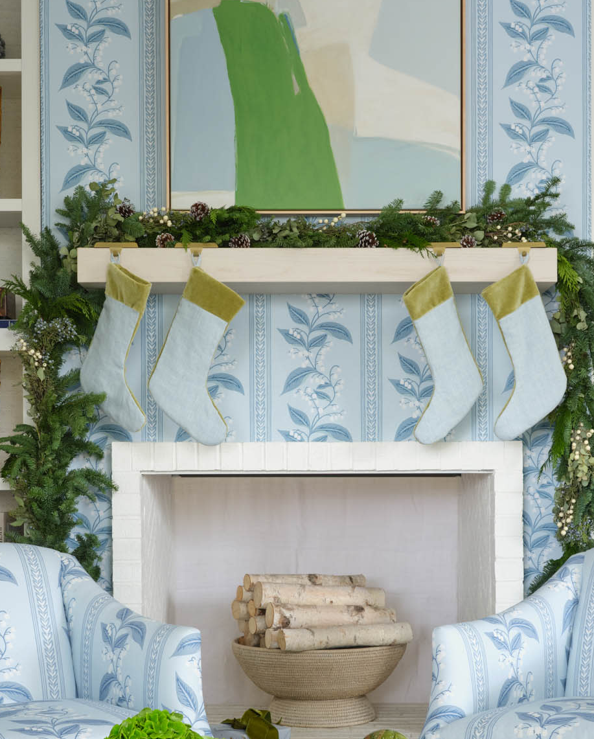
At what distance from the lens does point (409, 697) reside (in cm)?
356

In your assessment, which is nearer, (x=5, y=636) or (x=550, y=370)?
(x=5, y=636)

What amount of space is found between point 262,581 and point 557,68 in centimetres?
176

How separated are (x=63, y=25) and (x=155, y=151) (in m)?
0.45

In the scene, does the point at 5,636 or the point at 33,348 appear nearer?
the point at 5,636

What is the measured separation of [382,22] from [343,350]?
95cm

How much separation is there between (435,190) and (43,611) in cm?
157

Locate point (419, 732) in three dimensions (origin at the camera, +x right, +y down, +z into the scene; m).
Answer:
(0.36, 1.06, 3.08)

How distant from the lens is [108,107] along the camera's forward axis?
10.3 feet

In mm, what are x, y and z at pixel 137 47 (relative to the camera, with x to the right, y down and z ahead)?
(-461, -932, 3164)

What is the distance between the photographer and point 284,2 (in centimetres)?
312

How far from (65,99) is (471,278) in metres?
1.28

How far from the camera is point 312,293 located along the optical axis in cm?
308

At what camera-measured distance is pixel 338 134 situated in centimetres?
309

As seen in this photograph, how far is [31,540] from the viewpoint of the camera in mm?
2959

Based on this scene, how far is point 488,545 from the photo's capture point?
3071 mm

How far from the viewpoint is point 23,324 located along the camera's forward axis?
302 centimetres

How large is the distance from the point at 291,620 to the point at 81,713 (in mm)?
1131

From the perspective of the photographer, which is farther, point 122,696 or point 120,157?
point 120,157

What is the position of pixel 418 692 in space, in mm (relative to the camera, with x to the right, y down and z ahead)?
(411, 1089, 3559)

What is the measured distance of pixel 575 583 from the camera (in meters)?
2.51
